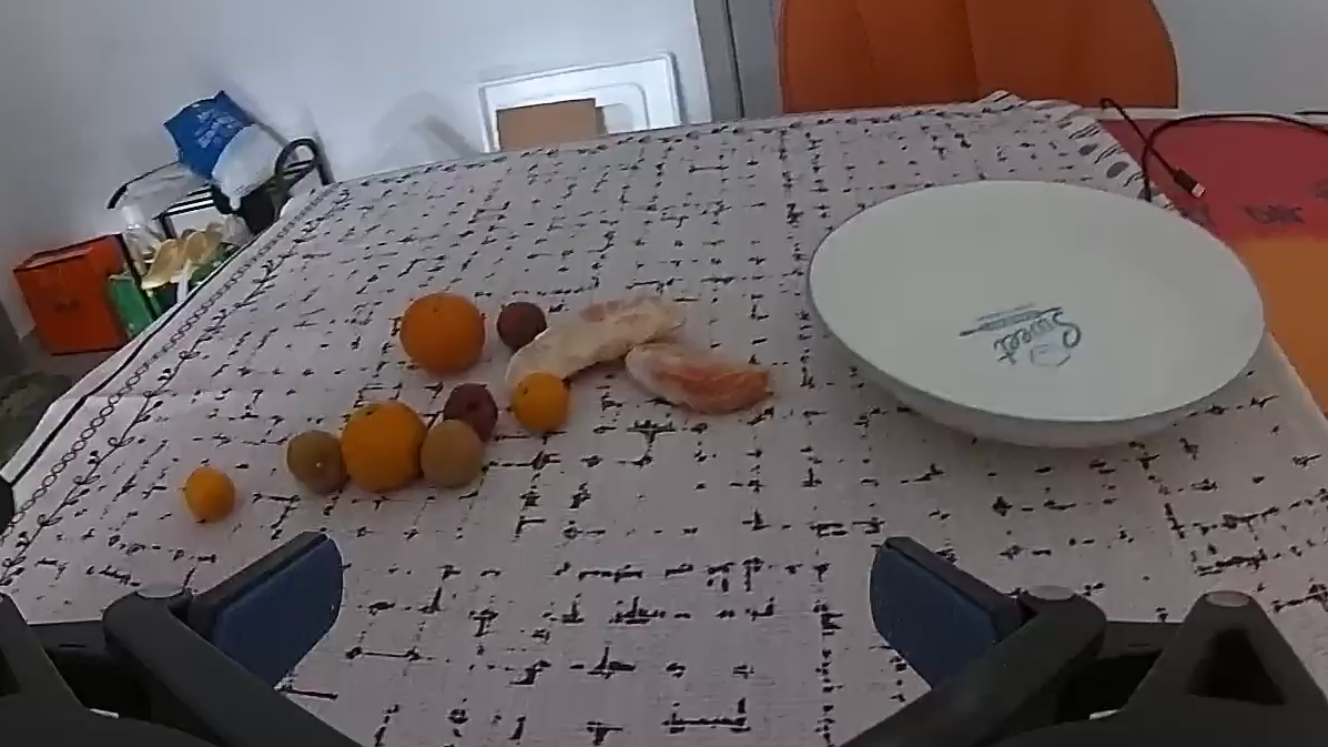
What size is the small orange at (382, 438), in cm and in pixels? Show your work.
Actual span ≈ 3.7 cm
Opposite edges: (378, 403), (390, 491)
Span in pixels = sqrt((390 - 378)^2 + (491 - 403)^2) = 89 px
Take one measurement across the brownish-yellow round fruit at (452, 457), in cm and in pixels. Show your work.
Actual span ≈ 2.7 cm
Opposite edges: (452, 420), (452, 487)
Span in pixels = 487 - 420 = 67 px
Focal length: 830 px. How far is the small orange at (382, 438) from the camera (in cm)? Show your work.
Depth = focal length * actual span / span in pixels = 830 * 3.7 / 89 = 34.5 cm
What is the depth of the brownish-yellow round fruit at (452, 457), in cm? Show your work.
Depth = focal length * actual span / span in pixels = 830 * 2.7 / 67 = 33.4 cm
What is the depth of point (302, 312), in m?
0.500
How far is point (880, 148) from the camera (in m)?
0.551
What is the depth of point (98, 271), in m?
2.135
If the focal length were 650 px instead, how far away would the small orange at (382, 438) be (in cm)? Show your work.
Depth = focal length * actual span / span in pixels = 650 * 3.7 / 89 = 27.0 cm
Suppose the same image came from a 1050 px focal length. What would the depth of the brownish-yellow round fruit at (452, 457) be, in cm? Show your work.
Depth = focal length * actual span / span in pixels = 1050 * 2.7 / 67 = 42.3 cm
